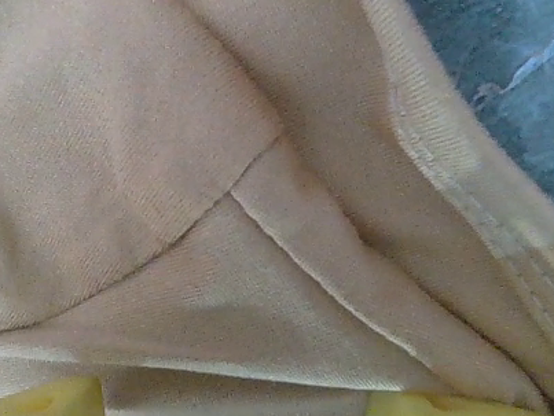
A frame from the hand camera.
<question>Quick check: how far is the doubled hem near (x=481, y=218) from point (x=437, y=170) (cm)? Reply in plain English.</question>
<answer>Close to 0.9 cm.</answer>
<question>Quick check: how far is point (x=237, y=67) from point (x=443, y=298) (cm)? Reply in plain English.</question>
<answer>Close to 4.6 cm.</answer>
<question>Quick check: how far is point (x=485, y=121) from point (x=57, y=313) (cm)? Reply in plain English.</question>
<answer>Close to 7.1 cm.</answer>
